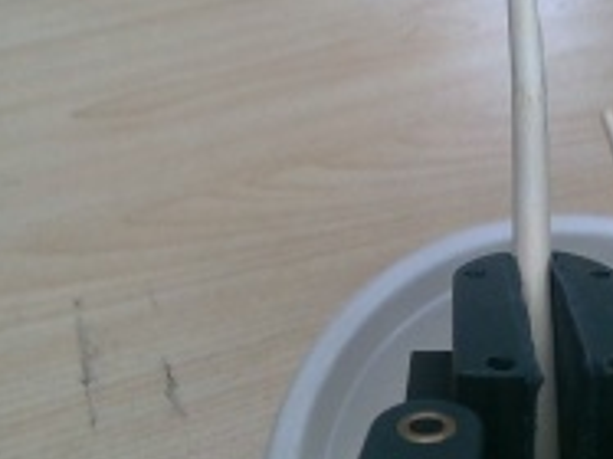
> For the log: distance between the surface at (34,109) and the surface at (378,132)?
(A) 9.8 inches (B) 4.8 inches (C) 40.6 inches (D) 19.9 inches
(B)
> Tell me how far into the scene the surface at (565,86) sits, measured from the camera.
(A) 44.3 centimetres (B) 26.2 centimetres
(B)
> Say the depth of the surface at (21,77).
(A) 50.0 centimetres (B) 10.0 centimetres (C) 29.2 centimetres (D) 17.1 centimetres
(C)
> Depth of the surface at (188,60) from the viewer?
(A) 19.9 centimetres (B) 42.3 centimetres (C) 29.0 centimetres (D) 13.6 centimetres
(C)
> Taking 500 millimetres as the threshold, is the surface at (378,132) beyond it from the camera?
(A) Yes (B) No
(B)
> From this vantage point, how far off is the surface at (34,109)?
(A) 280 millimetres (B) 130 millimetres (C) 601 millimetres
(A)
